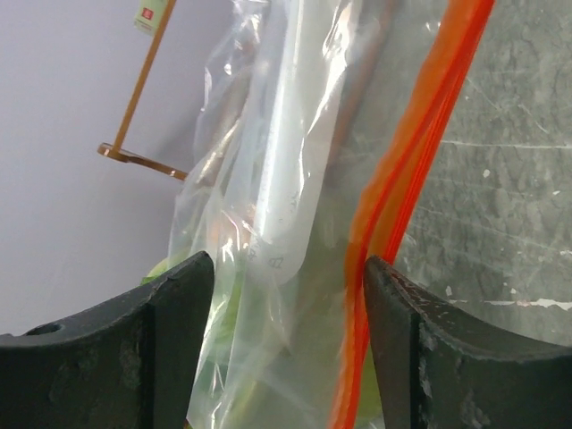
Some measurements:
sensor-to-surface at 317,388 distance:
148 mm
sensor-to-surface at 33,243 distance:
571 mm
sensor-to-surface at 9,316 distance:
547 mm
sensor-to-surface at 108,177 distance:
631 mm
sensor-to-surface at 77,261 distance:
595 mm
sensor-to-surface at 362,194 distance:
136 mm
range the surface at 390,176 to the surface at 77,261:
587 mm
